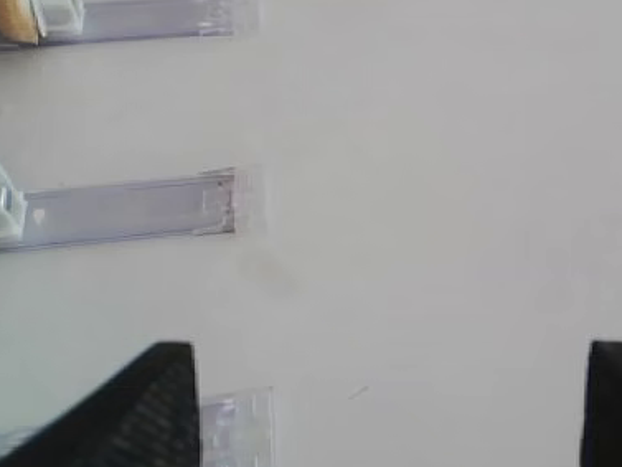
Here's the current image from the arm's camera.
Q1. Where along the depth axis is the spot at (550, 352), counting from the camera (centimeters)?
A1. 32.1 centimeters.

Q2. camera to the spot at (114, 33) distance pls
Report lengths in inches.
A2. That's 17.7 inches.

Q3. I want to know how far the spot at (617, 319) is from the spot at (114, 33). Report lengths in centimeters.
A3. They're about 30.1 centimeters apart.

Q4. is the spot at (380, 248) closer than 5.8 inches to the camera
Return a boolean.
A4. False

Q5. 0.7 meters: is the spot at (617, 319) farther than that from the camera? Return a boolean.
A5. False

